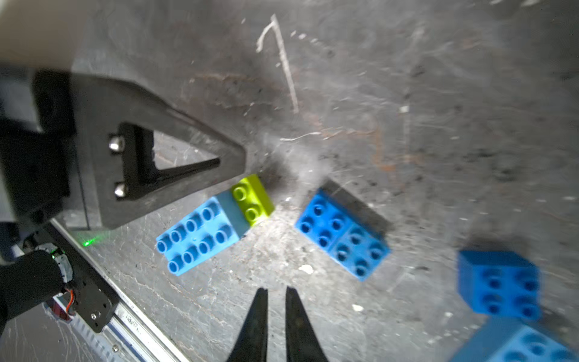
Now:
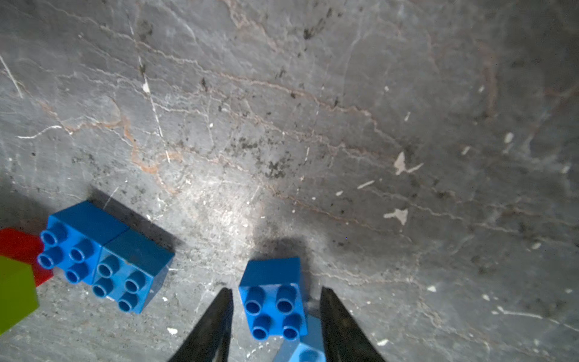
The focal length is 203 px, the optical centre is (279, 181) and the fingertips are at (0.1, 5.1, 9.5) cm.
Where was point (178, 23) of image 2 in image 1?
[449, 67]
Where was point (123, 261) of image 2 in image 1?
[367, 235]
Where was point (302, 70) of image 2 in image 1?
[553, 101]
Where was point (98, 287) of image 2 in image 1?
[341, 254]
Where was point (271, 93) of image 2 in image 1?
[518, 117]
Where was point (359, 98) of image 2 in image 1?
out of view
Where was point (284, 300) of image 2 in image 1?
[532, 280]
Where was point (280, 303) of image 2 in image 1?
[528, 282]
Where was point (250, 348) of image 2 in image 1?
[436, 335]
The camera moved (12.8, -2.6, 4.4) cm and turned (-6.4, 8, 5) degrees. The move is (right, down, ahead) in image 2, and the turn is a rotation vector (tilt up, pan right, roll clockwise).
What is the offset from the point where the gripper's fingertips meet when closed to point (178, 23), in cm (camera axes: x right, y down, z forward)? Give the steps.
Same point in image 1: (449, 67)
Lens distortion: small
Corrected for the turn = (449, 67) rotated by (6.4, -8, -5) degrees = (405, 35)
Disparity in x = 405 - 178 = 227 px
Pixels from centre = 405 - 279 = 126 px
Depth = (focal length * move right - pixels from centre * move ahead) / disparity = (203 * 12.8 - 126 * 4.4) / 227 = (2598.4 - 554.4) / 227 = 2044 / 227 = 9.0 cm
Right of the camera ~ -4.5 cm
Down from the camera ~ -6.6 cm
Offset = (right, down, depth) - fingertips = (-4.5, -6.6, 9.0) - (0.1, 5.1, 9.5) = (-4.6, -11.7, -0.5) cm
Would the fingertips close on that exact spot? no
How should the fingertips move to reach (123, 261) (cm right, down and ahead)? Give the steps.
Same point in image 1: (367, 235)
Lens distortion: small
Corrected for the turn = (367, 235) rotated by (6.4, -8, -5) degrees = (337, 203)
Disparity in x = 337 - 123 = 214 px
Pixels from centre = 337 - 279 = 58 px
Depth = (focal length * move right - pixels from centre * move ahead) / disparity = (203 * 12.8 - 58 * 4.4) / 214 = (2598.4 - 255.2) / 214 = 2343.2 / 214 = 10.9 cm
Right of the camera ~ -8.4 cm
Down from the camera ~ 4.0 cm
Offset = (right, down, depth) - fingertips = (-8.4, 4.0, 10.9) - (0.1, 5.1, 9.5) = (-8.5, -1.1, 1.4) cm
Would the fingertips close on that exact spot? no
